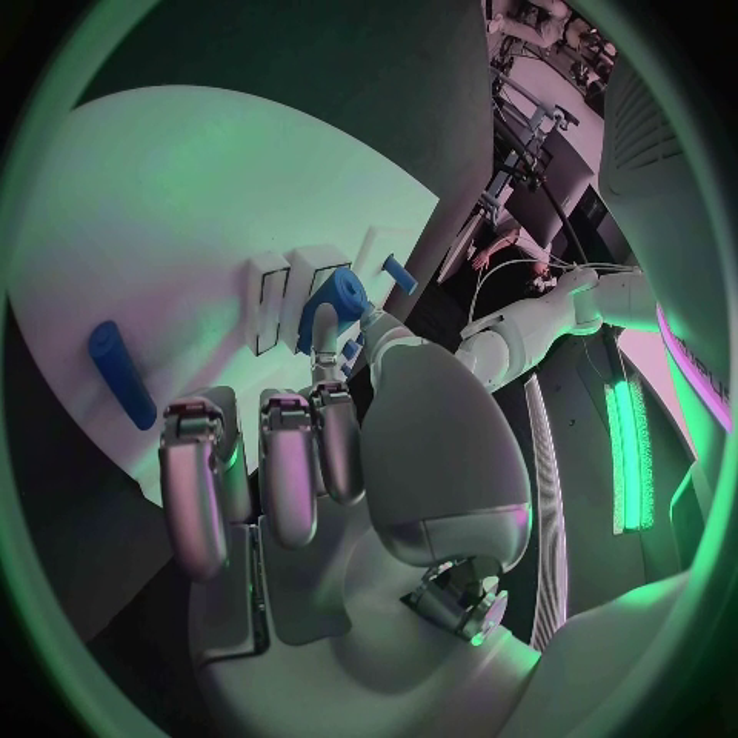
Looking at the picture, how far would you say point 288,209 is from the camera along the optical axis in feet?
0.31

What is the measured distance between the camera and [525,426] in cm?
202.2

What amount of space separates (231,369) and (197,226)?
8.9 cm

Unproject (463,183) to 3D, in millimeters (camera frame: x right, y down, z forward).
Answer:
(191, -283, 308)

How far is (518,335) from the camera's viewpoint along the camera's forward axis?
295 millimetres

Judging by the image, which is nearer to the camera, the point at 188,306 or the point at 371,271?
the point at 188,306

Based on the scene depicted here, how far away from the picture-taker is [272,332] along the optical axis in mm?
131

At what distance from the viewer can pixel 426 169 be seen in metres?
0.18

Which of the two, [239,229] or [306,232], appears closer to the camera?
[239,229]

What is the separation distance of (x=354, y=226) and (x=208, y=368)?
0.442 ft

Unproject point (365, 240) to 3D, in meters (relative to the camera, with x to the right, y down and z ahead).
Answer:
(0.002, -0.093, 0.175)

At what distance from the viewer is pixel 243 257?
0.297 ft

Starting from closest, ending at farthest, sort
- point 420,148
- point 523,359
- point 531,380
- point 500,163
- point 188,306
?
point 188,306 < point 420,148 < point 523,359 < point 500,163 < point 531,380

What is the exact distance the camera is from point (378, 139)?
108 millimetres

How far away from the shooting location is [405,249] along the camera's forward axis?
268 mm

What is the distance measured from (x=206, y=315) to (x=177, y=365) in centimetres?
2.9

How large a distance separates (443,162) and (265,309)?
25.7 centimetres

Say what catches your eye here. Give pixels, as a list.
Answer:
- blue cylinder (122, 374)
- board (152, 216)
